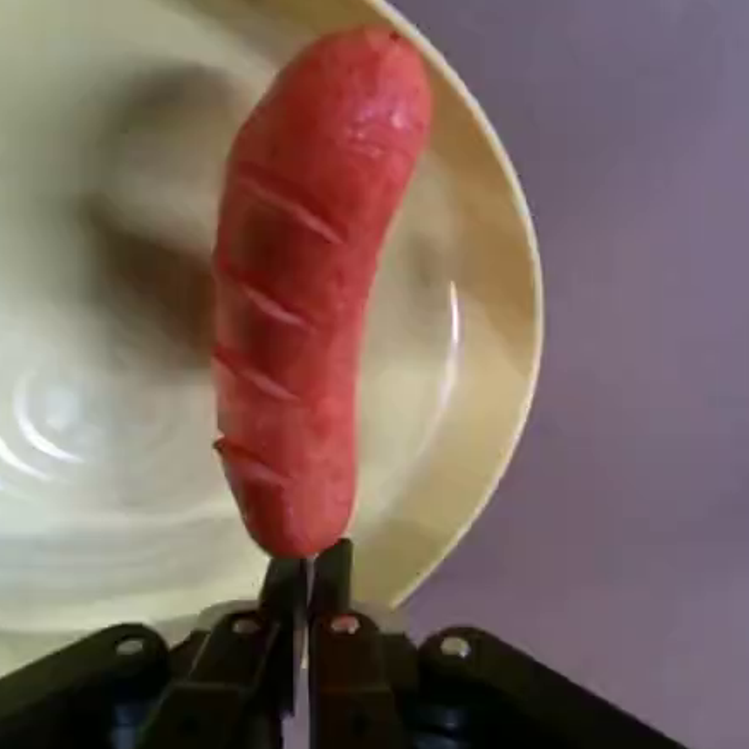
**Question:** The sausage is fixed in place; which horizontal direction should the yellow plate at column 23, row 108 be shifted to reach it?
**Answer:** Right.

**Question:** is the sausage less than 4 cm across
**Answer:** Yep.

